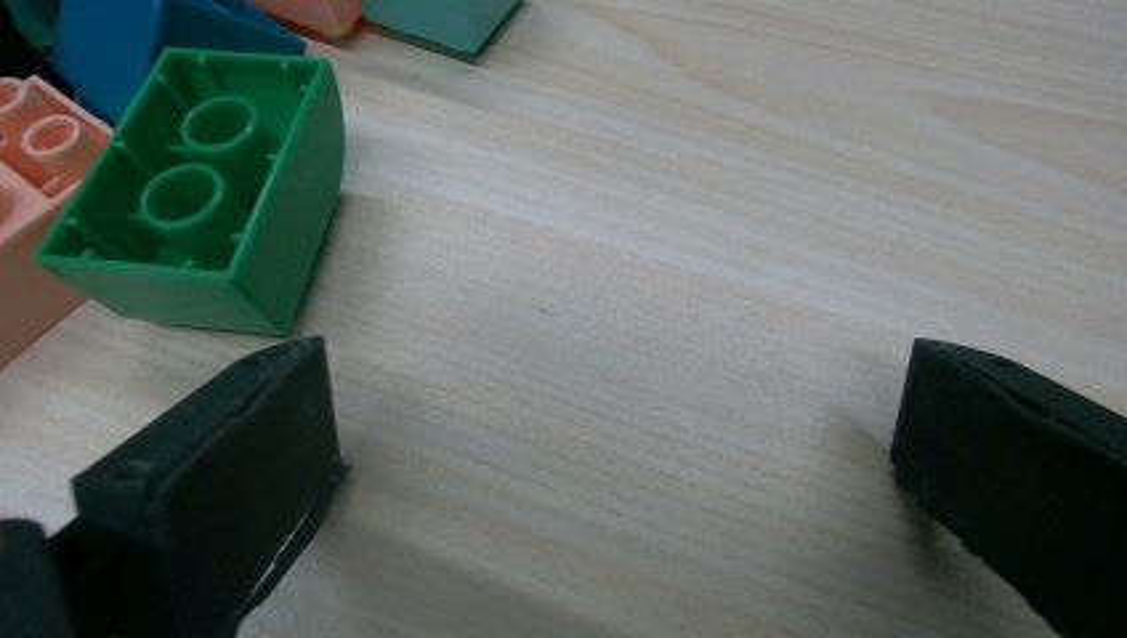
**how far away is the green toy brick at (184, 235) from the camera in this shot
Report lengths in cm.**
9.3 cm or so.

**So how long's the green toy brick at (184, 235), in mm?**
close to 52 mm

